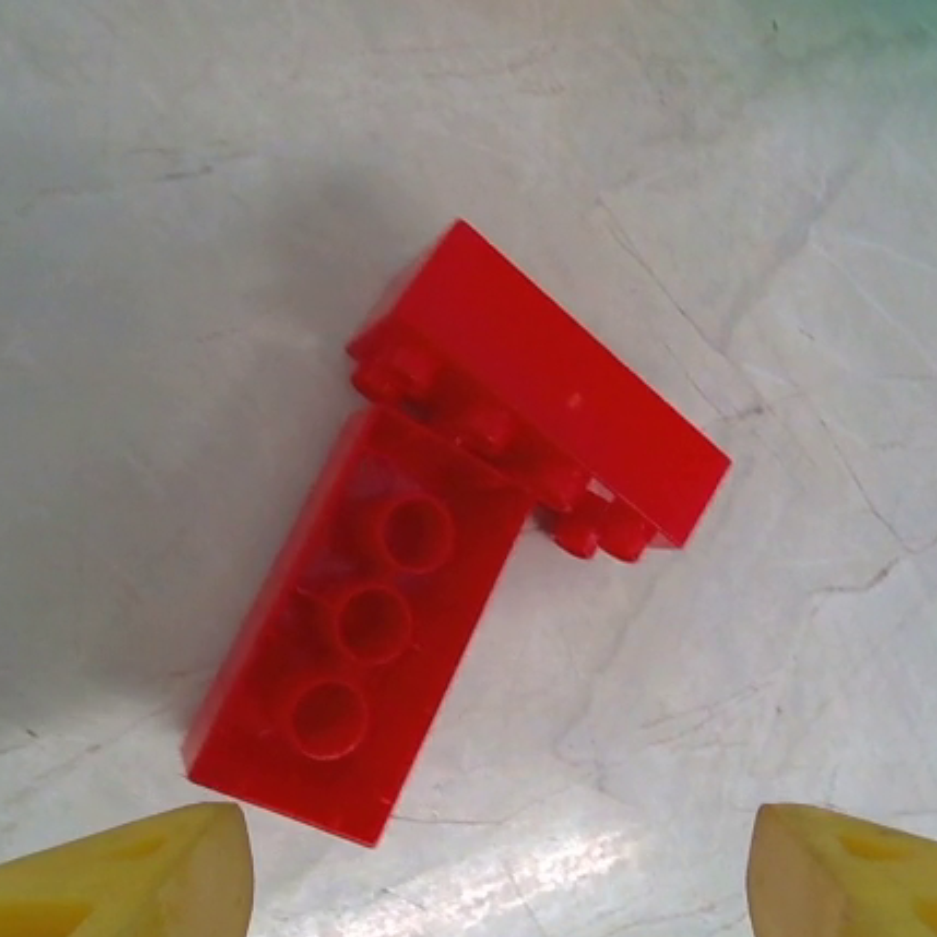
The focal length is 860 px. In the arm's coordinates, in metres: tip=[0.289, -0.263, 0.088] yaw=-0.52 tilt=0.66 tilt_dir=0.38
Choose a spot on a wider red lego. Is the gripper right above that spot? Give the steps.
Wider red lego: at (311, 730)
Going straight down, the gripper lands at: (371, 765)
Error right in the picture ≈ -0.009 m
Error up in the picture ≈ 0.006 m
Picture right, in the arm's axes = (cos(yaw), sin(yaw)) = (cos(-0.52), sin(-0.52)) = (0.868, -0.497)
Picture up, in the arm's axes = (-sin(yaw), cos(yaw)) = (0.497, 0.868)
Move = error right · picture right + error up · picture up = -0.009 · (0.868, -0.497) + 0.006 · (0.497, 0.868) = (-0.005, 0.010) m
Goal = tip + move = (0.289, -0.263) + (-0.005, 0.010) = (0.284, -0.253) m
Distance to move = √((-0.005)² + 0.010²) = 0.011 m
Lined up (within 0.02 m)? 0.011 < 0.02, so yes
